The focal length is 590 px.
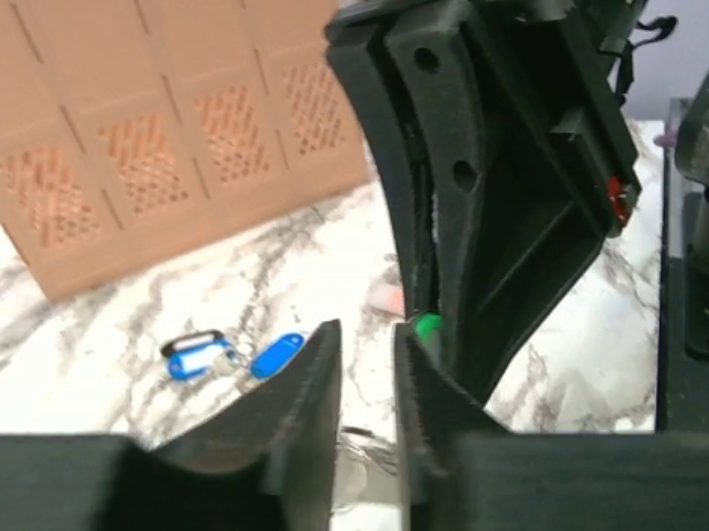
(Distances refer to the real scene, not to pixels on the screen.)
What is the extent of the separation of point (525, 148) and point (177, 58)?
0.396 metres

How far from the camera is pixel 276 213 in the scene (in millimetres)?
599

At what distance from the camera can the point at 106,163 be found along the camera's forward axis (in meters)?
0.507

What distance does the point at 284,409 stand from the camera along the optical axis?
0.092m

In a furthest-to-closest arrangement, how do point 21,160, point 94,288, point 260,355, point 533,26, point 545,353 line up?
point 94,288 > point 21,160 > point 260,355 > point 545,353 > point 533,26

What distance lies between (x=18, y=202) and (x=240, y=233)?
7.42 inches

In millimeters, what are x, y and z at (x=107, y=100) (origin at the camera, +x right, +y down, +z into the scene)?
(-196, -132, 483)

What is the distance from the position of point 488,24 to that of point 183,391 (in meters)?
0.357

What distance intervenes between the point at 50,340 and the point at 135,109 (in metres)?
0.204

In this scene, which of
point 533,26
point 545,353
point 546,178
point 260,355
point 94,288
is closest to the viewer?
point 533,26

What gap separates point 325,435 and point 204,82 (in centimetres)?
45.9

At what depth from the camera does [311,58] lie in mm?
534

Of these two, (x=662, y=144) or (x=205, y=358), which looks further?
(x=662, y=144)

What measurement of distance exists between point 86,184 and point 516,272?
1.417 ft

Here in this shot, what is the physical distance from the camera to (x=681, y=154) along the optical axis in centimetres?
37.0

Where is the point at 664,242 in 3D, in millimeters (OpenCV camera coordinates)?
(255, -19, 468)

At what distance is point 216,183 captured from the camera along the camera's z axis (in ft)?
1.827

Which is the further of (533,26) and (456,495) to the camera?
(533,26)

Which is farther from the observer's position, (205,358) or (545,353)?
(205,358)

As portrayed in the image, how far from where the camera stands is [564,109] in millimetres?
171

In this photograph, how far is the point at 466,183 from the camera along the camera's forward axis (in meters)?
0.165

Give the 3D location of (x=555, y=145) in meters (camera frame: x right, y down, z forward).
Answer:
(0.059, -0.035, 0.171)

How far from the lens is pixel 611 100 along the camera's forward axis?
6.64 inches
